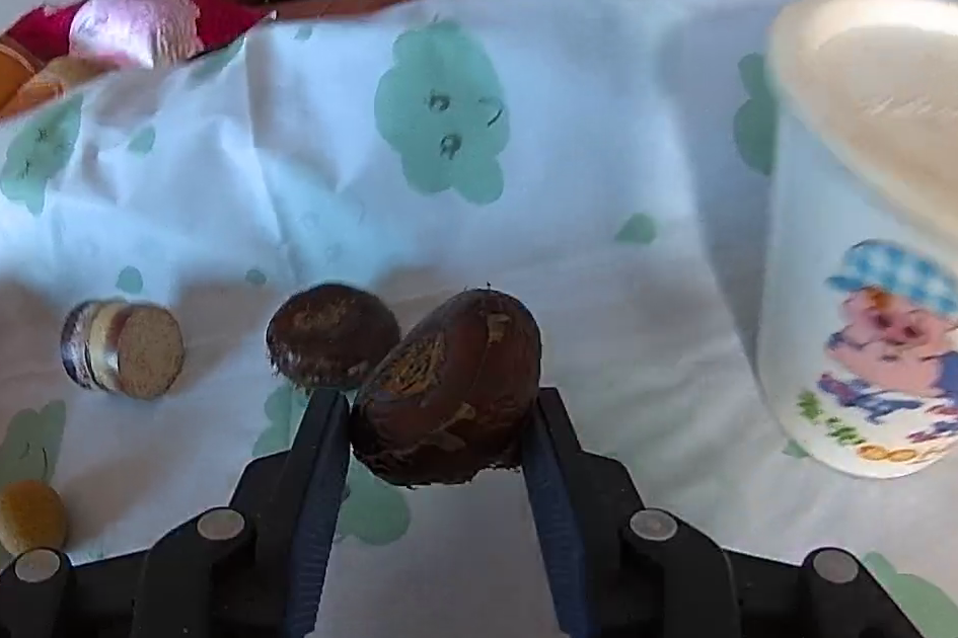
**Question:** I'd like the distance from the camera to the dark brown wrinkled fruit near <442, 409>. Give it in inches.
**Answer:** around 4 in

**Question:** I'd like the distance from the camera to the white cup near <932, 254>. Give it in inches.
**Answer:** around 3 in

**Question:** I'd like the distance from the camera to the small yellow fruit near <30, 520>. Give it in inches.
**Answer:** around 6 in

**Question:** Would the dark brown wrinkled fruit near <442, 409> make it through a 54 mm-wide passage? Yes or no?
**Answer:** yes

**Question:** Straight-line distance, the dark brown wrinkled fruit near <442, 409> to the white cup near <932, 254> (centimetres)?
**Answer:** around 9 cm

